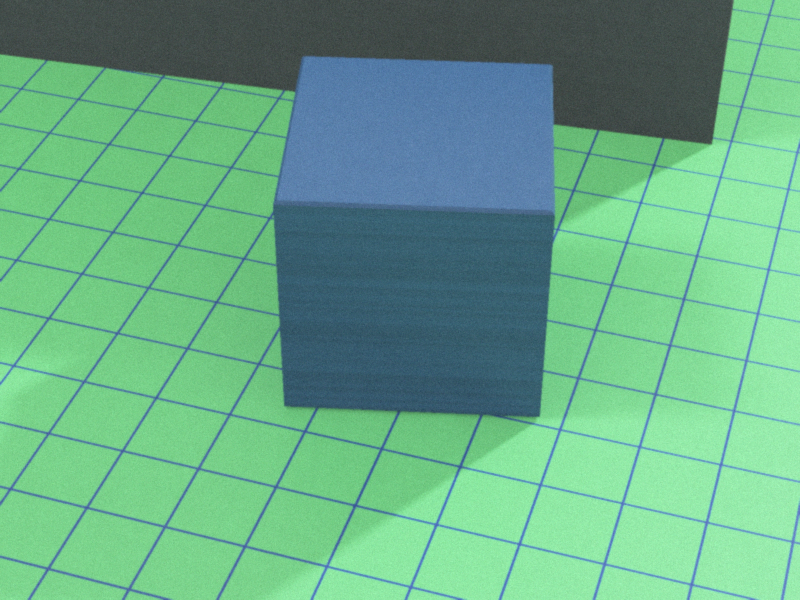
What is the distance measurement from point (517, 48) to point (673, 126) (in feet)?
0.17

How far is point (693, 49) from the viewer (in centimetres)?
49.2

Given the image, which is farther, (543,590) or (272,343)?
(272,343)

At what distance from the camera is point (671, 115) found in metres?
0.51

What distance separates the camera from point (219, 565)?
0.38 meters

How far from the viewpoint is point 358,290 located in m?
0.40

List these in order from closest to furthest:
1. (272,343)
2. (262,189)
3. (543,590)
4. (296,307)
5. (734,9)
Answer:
1. (543,590)
2. (296,307)
3. (272,343)
4. (262,189)
5. (734,9)

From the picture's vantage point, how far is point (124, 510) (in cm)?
39.5

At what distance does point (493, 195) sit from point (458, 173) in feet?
0.04

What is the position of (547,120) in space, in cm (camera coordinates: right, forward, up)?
(3.5, 40.7, 4.3)

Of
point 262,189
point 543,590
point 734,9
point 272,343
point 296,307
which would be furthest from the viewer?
point 734,9

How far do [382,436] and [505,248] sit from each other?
6.0cm

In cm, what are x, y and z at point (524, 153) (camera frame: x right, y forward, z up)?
(2.9, 39.6, 3.4)

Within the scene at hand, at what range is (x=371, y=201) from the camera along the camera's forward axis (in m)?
0.38

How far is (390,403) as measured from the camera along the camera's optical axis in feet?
1.37

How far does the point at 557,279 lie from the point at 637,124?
0.07 meters

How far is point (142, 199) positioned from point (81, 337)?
0.201 ft

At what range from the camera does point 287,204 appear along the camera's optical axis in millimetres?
382

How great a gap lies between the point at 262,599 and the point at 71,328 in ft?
0.35

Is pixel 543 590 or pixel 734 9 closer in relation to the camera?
pixel 543 590

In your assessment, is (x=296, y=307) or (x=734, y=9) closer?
(x=296, y=307)

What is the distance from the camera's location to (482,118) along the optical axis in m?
0.41

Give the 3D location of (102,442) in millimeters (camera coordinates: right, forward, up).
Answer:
(-72, 412, -34)
